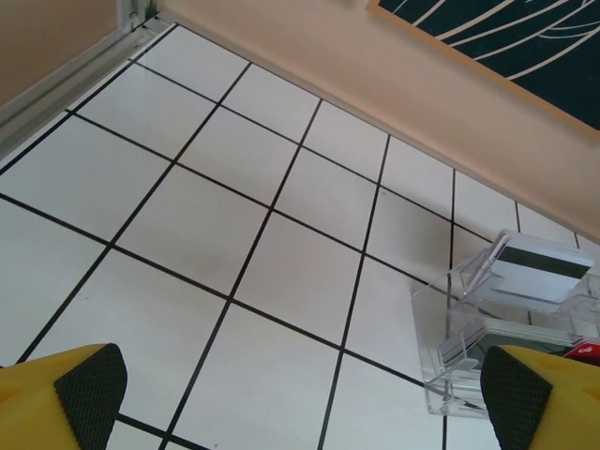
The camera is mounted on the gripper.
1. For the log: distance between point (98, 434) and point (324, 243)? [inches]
11.0 in
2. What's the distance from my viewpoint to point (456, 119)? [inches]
19.1 in
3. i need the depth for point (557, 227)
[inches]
19.9 in
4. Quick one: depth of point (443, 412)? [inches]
11.9 in
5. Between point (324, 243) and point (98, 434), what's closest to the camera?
Point (98, 434)
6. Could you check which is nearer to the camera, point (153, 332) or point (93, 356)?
Point (93, 356)
